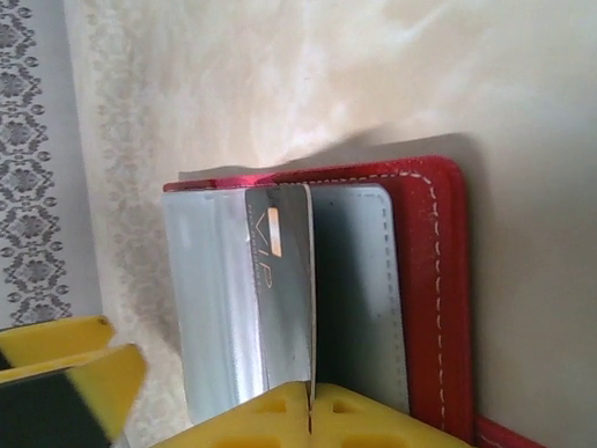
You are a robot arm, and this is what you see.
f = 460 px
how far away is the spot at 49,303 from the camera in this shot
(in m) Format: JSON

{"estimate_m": 0.61}

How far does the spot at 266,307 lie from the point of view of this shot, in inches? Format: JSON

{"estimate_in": 5}

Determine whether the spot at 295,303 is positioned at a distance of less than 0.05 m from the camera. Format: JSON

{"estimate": false}

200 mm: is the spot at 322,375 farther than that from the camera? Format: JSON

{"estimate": false}

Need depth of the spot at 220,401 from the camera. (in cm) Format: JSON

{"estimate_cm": 17}

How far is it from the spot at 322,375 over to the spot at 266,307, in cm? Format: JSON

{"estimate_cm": 3}

